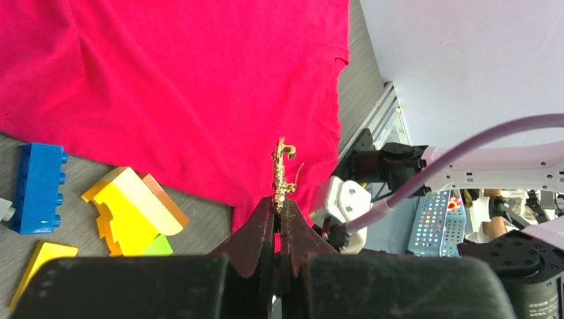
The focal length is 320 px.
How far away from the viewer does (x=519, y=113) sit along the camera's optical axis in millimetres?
692

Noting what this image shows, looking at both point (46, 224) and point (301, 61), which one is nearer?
point (46, 224)

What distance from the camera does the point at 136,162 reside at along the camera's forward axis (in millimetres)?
297

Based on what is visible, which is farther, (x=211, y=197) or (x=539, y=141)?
(x=539, y=141)

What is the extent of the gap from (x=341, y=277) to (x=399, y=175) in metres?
0.540

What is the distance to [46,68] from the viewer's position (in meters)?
0.246

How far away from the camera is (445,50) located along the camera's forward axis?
0.694 meters

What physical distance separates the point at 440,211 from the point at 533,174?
490 mm

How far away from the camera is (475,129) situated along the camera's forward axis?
76.5cm

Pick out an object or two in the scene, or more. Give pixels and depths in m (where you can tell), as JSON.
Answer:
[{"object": "brooch", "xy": [278, 170]}, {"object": "shirt", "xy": [191, 74], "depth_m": 0.351}]

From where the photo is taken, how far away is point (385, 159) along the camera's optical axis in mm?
553

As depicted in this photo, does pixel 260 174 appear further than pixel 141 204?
Yes

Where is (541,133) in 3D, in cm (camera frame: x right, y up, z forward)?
(55.6, 5.6, 67.1)

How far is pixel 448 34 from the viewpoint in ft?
2.206

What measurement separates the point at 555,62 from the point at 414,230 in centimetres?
48.8

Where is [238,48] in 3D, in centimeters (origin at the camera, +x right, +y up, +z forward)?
(-5.6, 14.3, 41.0)

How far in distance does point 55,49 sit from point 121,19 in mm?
70

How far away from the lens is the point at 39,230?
0.720 ft
